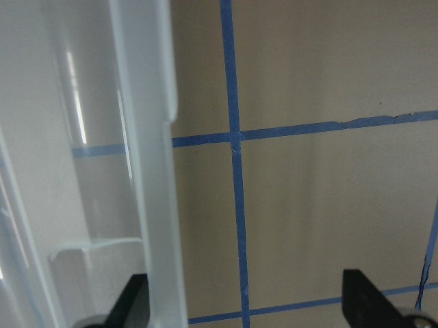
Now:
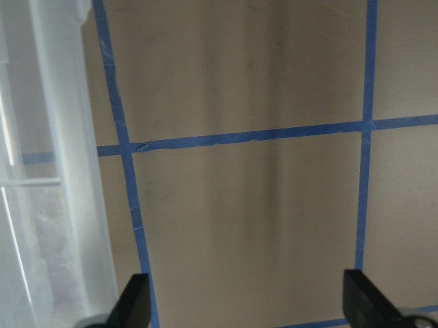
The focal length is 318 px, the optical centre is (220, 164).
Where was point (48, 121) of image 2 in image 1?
out of view
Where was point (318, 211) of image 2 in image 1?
[196, 217]
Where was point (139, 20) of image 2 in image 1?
out of view
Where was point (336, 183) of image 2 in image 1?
[210, 191]
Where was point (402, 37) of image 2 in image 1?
[262, 49]
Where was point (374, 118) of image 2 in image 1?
[242, 129]
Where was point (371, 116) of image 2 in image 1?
[238, 127]
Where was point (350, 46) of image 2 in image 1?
[207, 59]
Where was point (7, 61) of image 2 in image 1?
out of view
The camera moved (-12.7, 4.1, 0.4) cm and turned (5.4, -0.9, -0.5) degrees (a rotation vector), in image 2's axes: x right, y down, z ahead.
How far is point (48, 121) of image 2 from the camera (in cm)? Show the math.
In image 1: out of view, so can't triangulate
Depth by eye: about 28.8 cm
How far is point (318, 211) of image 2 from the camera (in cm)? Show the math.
In image 1: (196, 217)
Lens distortion: small
With the camera's turn undone = (196, 217) rotated by (-5.4, 0.9, 0.5) degrees = (200, 248)
Disparity in x = 200 - 318 = -118 px
Pixels from centre = 200 - 220 = -20 px
Depth = (focal length * move right - pixels from centre * move ahead) / disparity = (318 * (-12.7) - (-20) * 0.4) / (-118) = (-4038.6 - (-8)) / (-118) = -4030.6 / (-118) = 34.2 cm
